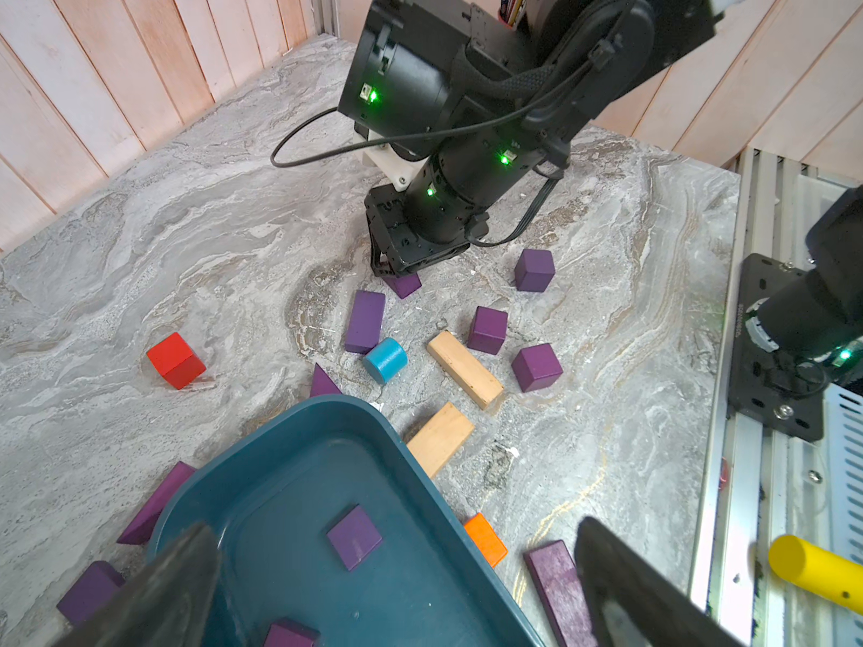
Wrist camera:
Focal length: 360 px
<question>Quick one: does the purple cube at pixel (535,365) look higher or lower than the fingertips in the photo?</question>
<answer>higher</answer>
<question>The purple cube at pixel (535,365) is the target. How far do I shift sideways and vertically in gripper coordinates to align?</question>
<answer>4.8 inches to the right; 3.1 inches down</answer>
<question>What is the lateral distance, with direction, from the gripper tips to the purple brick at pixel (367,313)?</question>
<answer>1.1 inches to the left</answer>
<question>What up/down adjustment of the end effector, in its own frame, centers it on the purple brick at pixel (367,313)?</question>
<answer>2.3 inches down</answer>
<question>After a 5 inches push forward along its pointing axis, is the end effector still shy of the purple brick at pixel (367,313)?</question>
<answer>yep</answer>
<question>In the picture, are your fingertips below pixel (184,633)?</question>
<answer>nope</answer>
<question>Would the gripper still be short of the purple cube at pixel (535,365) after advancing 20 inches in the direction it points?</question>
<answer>nope</answer>
